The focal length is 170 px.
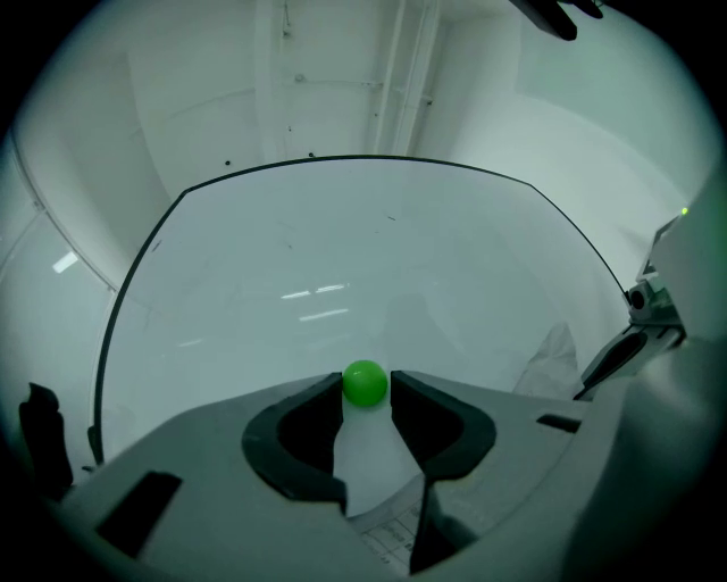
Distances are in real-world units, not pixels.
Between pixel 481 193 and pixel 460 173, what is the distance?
110mm

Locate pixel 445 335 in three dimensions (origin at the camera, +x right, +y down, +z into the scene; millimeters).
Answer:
(66, 38, 130)

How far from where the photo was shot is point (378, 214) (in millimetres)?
215

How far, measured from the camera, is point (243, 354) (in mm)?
110

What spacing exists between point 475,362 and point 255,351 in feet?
0.564

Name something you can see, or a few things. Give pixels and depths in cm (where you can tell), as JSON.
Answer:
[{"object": "paper", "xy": [367, 455]}, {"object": "magnet", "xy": [365, 382], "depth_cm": 10.1}]

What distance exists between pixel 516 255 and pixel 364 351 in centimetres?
25.5

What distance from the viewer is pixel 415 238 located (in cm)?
19.3

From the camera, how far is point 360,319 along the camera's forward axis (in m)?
0.134

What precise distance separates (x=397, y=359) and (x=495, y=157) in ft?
5.957

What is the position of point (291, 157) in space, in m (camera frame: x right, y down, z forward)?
(-0.856, -1.550, 1.625)

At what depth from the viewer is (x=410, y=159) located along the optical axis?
371 mm

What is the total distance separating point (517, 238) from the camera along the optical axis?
0.746 feet

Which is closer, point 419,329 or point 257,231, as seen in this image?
point 419,329

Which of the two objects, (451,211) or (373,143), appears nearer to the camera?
(451,211)

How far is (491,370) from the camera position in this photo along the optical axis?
114 millimetres

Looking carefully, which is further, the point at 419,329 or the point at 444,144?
the point at 444,144

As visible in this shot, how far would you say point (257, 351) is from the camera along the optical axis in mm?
113
